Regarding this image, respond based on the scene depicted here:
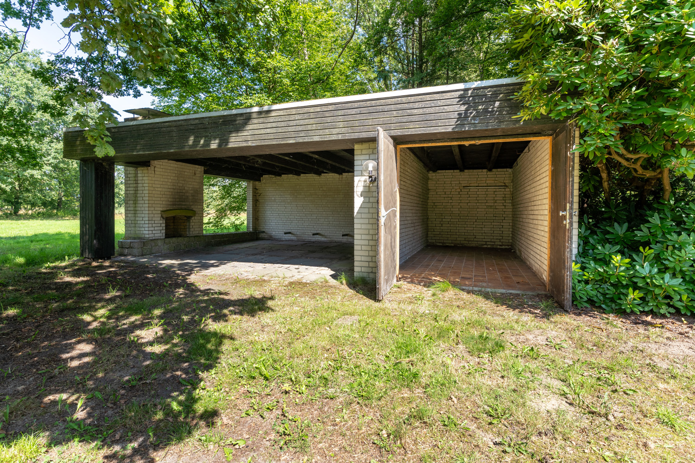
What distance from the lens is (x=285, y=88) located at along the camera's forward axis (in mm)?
12328

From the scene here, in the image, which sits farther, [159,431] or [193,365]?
[193,365]

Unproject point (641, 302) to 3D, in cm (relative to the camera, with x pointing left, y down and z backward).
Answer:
(-337, 82, -361)

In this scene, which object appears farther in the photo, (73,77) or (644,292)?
(73,77)

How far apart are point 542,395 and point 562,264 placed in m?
2.14

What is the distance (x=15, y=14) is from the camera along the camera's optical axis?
5551 millimetres

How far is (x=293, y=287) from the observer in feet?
16.0

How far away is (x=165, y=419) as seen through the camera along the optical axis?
6.32 ft

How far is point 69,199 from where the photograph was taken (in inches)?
1022

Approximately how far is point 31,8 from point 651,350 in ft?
25.9

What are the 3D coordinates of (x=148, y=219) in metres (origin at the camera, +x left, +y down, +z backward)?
(4.89, -0.28, -7.71)

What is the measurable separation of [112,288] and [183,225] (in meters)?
4.70

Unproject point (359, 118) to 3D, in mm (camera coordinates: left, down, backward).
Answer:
(-179, -1709, -4754)

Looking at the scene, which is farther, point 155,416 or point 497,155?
point 497,155

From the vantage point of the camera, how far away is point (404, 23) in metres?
13.3

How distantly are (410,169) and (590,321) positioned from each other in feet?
15.6

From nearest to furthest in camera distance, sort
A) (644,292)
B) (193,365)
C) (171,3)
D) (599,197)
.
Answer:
1. (193,365)
2. (644,292)
3. (599,197)
4. (171,3)

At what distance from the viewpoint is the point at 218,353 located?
2.72 metres

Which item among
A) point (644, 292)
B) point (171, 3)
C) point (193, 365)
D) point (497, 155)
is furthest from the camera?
point (171, 3)

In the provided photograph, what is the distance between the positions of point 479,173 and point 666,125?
22.8 feet

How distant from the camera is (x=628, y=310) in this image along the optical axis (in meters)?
3.52

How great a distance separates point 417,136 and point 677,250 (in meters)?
3.26

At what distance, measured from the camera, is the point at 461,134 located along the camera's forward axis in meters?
4.41
